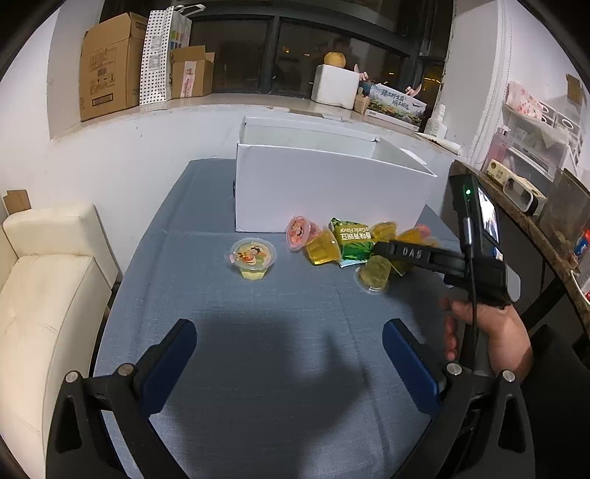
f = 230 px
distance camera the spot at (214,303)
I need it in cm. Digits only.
21.2
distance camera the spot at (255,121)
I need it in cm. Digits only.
37.1
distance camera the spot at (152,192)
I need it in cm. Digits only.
55.4
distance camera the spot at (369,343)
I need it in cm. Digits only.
20.4
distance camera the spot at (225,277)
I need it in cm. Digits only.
23.9
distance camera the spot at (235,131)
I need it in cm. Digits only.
49.0
